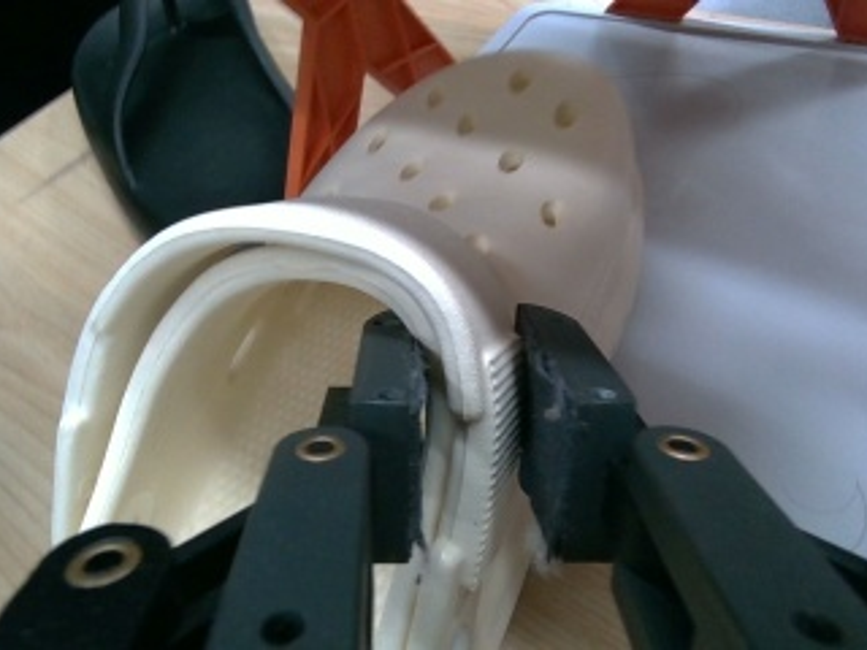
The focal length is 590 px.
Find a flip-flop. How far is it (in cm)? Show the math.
Pixel: (182, 93)
Opposite edges: (86, 130), (280, 78)
Size in the image = sqrt((280 - 86)**2 + (130 - 78)**2) = 201 px
Actual size ~ 10.1 cm
Distance = focal length * actual size / size in the image = 590 * 10.1 / 201 = 29.6 cm
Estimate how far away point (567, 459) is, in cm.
7.4
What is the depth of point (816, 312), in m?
0.187
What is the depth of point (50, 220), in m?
0.298
